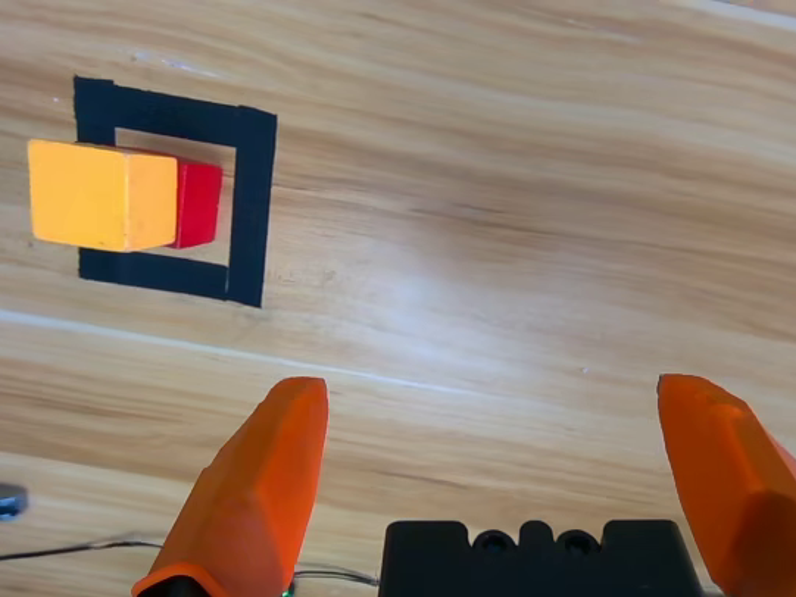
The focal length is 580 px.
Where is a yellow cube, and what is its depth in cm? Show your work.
Location: (99, 197)
Edge pixels: (97, 249), (106, 147)
Size in the image = √((106 − 97)² + (249 − 147)²) = 102 px
Actual size ≈ 4.1 cm
Depth = focal length × actual size / size in the image = 580 × 4.1 / 102 = 23.3 cm
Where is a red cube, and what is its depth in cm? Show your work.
Location: (197, 180)
Edge pixels: (192, 246), (201, 163)
Size in the image = √((201 − 192)² + (246 − 163)²) = 83 px
Actual size ≈ 4.0 cm
Depth = focal length × actual size / size in the image = 580 × 4.0 / 83 = 28.0 cm
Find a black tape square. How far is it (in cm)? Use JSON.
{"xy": [106, 106], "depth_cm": 29.0}
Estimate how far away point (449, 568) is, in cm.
7.5
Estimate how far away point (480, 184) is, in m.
0.302
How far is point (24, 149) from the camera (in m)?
0.297
